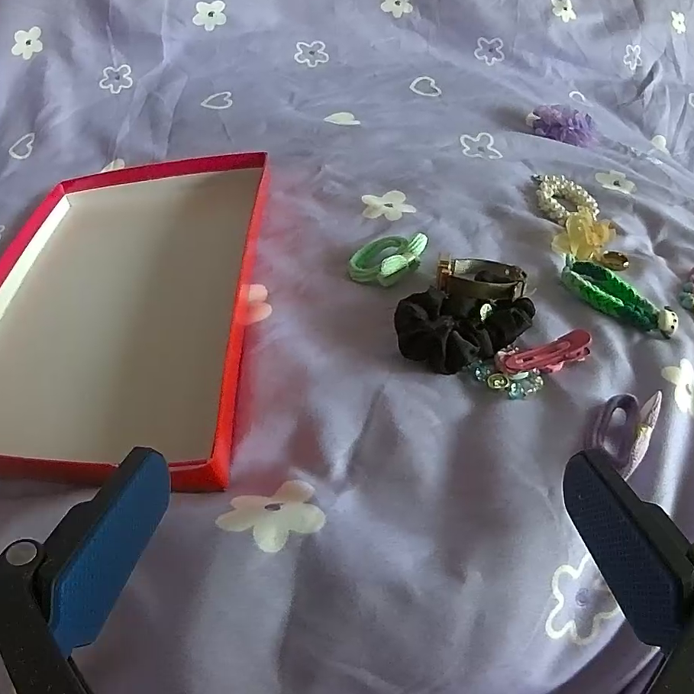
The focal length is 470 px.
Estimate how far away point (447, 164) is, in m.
0.409
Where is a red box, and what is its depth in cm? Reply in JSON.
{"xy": [102, 337], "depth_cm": 26.6}
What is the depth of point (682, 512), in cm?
17.9
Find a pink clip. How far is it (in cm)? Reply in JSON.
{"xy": [572, 348], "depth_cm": 24.8}
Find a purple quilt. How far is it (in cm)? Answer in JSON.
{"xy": [390, 620], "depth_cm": 14.3}
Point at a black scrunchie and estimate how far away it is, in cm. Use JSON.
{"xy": [441, 330], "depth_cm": 24.7}
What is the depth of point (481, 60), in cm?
56.8
